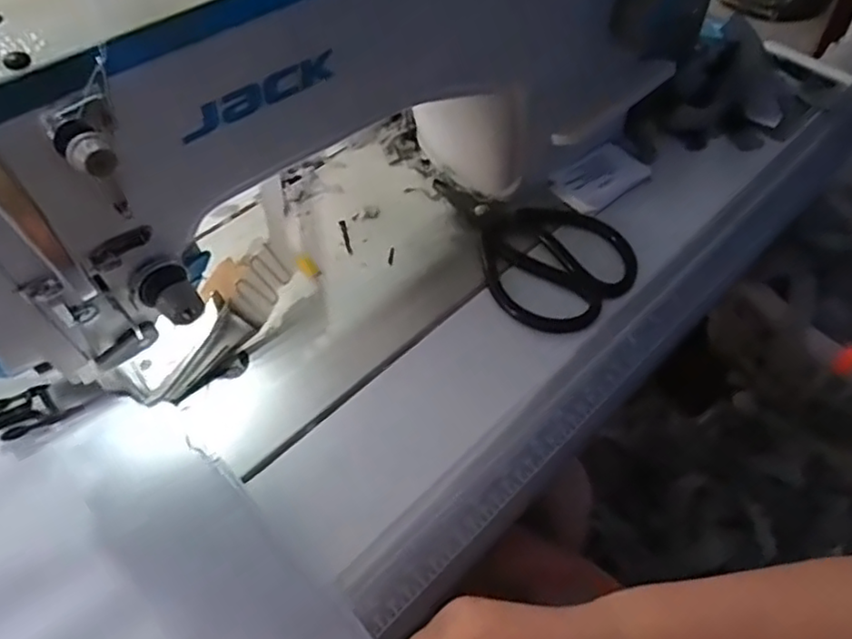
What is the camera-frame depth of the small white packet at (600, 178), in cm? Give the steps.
Edges: (564, 203), (631, 156)
Actual size across the view ≈ 6.4 cm
Size in pixels = sqrt((631 - 564)^2 + (203 - 156)^2) = 82 px
Focal length ≈ 650 px
Depth = focal length * actual size / size in pixels = 650 * 6.4 / 82 = 50.7 cm
